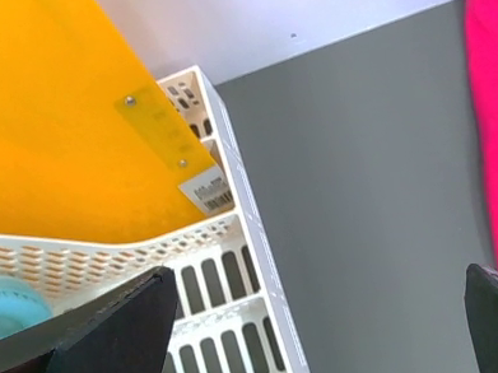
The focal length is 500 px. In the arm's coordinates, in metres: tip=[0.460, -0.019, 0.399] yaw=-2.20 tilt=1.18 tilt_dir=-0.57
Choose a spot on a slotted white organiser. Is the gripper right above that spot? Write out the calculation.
Slotted white organiser: pixel (236, 351)
Spot straight below the gripper: (372, 343)
Offset right in the picture: about -0.139 m
Offset up in the picture: about -0.008 m
Picture right, in the arm's axes = (cos(yaw), sin(yaw)) = (cos(-2.20), sin(-2.20)) = (-0.589, -0.808)
Picture up, in the arm's axes = (-sin(yaw), cos(yaw)) = (0.808, -0.589)
Move = offset right * picture right + offset up * picture up = -0.139 * (-0.589, -0.808) + (-0.008) * (0.808, -0.589) = (0.075, 0.117) m
Target = tip + move = (0.460, -0.019) + (0.075, 0.117) = (0.535, 0.098) m
Length of the move = sqrt(0.075^2 + 0.117^2) = 0.139 m
Lined up (within 0.02 m)? 0.139 >= 0.02, so no
